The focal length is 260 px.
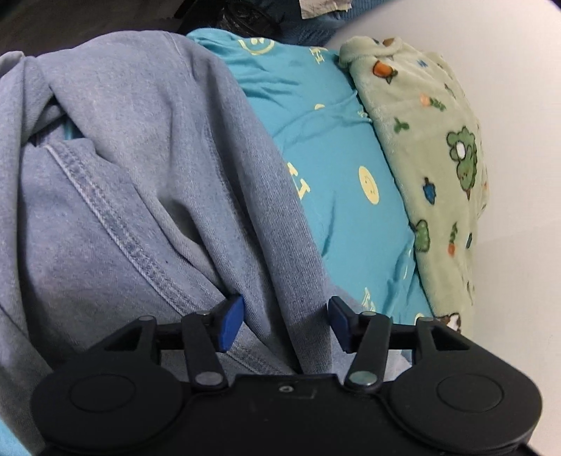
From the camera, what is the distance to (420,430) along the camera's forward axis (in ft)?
0.125

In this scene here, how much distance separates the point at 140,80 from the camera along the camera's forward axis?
0.124 m

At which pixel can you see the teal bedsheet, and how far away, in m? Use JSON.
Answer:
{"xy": [336, 154], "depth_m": 0.362}

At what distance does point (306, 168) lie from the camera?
29.8 centimetres

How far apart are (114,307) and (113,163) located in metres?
0.071

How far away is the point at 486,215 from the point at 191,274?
1362 millimetres

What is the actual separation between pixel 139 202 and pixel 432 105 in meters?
0.645

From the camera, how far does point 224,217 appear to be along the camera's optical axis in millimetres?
140

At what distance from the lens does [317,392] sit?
5.6 cm

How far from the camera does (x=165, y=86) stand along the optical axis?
135mm

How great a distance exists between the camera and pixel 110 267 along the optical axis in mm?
98

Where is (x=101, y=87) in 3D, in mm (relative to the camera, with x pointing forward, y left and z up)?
(104, 108, 90)

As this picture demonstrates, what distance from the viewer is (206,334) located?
8.3cm

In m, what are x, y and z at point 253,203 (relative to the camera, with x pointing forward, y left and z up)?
(0.139, 0.018, 0.020)

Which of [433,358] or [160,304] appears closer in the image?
[433,358]

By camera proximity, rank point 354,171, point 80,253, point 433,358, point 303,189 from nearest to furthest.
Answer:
point 433,358, point 80,253, point 303,189, point 354,171

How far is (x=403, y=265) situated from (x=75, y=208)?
44.5 centimetres

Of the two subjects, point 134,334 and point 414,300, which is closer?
point 134,334
